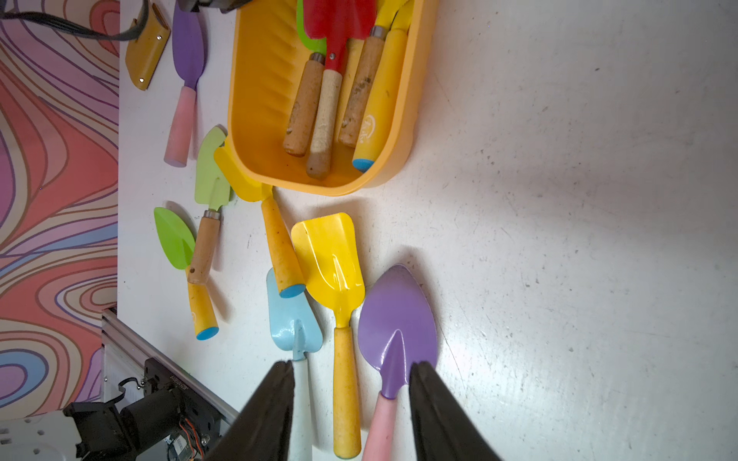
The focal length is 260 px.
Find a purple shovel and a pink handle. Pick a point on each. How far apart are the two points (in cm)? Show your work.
Purple shovel: at (398, 341), depth: about 22.4 cm
Pink handle: at (180, 131), depth: about 34.3 cm
Offset across the image: about 34.2 cm
Depth offset = 34.3 - 22.4 = 11.9 cm
Distance = sqrt(offset across the image^2 + depth offset^2) = sqrt(34.2^2 + 11.9^2) = 36.2 cm
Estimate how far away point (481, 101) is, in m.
0.193
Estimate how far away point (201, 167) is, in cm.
35.1
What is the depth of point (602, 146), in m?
0.162
